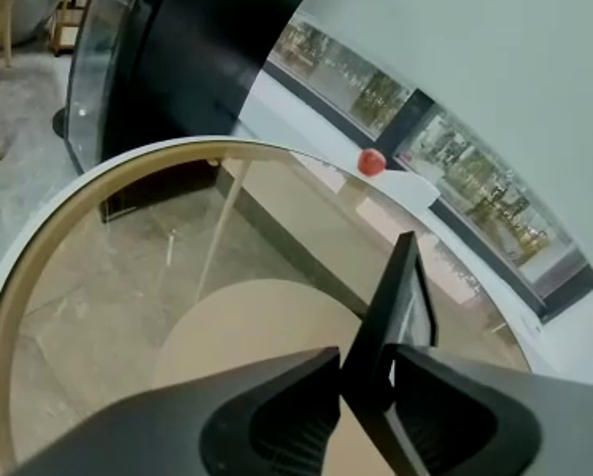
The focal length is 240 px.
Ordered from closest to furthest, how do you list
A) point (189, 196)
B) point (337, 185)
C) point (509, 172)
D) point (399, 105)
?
point (189, 196), point (337, 185), point (509, 172), point (399, 105)

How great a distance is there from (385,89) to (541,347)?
115.7 cm

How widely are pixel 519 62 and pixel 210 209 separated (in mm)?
832

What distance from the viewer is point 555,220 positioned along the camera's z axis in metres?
0.448

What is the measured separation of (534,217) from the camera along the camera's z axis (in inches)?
24.33

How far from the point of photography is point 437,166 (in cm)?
79.9

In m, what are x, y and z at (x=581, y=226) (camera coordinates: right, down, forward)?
(0.833, -0.029, 0.394)

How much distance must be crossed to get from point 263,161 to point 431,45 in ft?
2.067

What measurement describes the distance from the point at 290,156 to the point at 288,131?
1.079 feet

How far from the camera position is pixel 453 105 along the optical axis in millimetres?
528

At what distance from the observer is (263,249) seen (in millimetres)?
465

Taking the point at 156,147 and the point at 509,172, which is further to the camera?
the point at 509,172

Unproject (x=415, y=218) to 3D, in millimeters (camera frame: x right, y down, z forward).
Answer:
(237, -39, 438)

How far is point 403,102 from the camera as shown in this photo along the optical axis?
2.772 feet

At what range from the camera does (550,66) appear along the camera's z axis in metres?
0.321

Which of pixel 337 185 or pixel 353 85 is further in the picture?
pixel 353 85

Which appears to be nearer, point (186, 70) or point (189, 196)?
point (189, 196)

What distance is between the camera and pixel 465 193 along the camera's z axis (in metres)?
0.766

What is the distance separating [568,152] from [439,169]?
47.2cm

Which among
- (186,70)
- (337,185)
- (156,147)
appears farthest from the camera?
(186,70)

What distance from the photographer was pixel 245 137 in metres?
0.761

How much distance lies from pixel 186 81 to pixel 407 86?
0.773 m

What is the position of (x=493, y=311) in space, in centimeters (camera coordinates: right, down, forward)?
(36.2, 14.7, 34.2)
